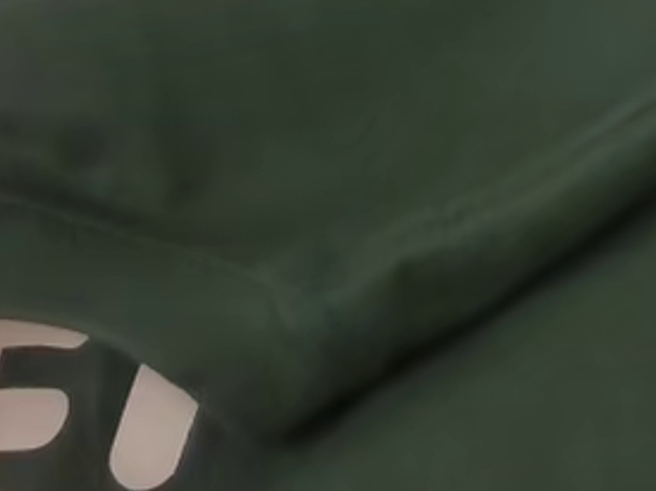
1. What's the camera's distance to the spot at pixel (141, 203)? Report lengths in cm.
29.5
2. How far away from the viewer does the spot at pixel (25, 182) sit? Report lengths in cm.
30.2
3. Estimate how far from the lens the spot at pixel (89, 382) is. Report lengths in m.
0.277
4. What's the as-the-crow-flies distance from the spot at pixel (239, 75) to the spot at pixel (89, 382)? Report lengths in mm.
68
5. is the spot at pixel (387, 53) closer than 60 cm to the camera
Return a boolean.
True
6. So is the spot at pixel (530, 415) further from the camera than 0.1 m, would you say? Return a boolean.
True
